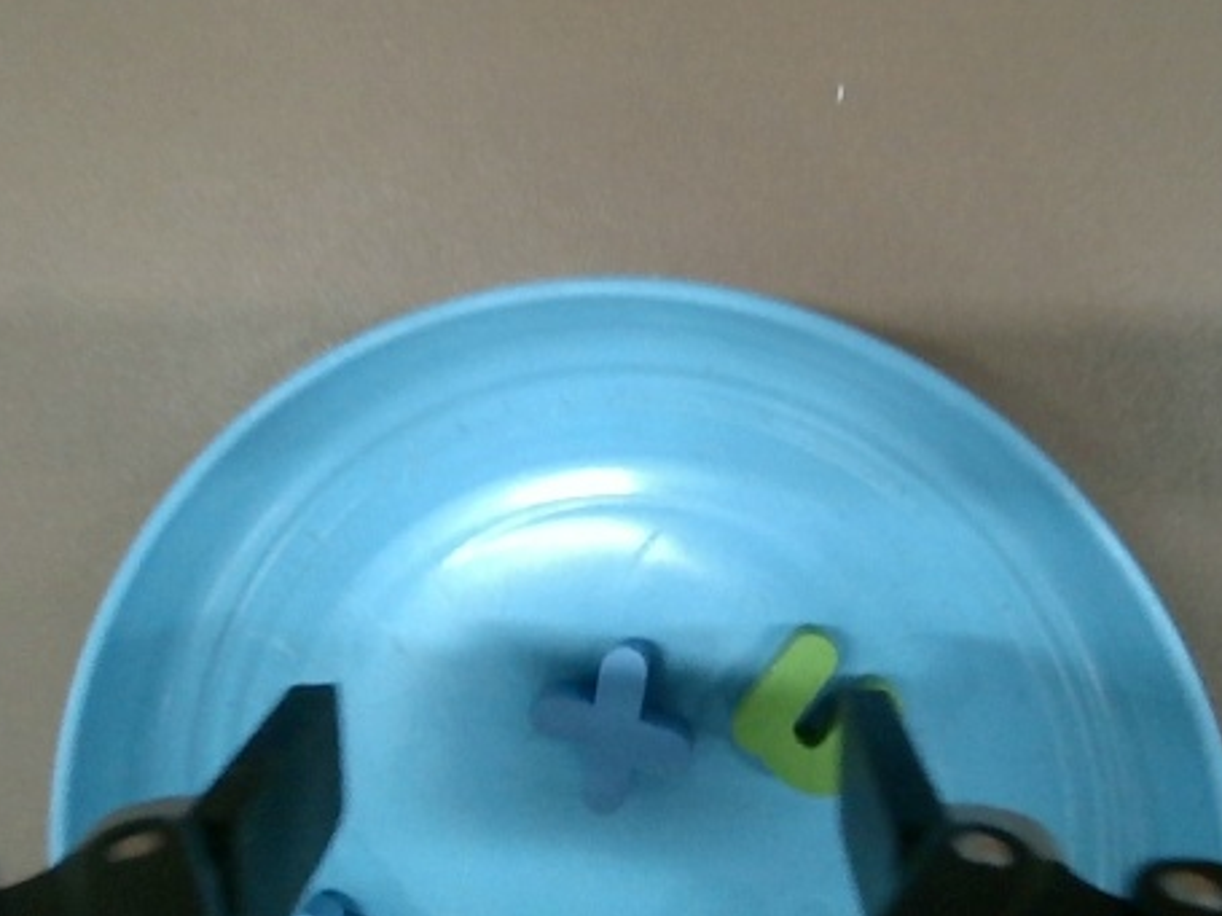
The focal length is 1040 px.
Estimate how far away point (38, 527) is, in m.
0.213
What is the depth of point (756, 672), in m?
0.188
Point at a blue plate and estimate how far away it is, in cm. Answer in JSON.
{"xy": [522, 479], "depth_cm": 19.1}
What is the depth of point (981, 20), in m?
0.190
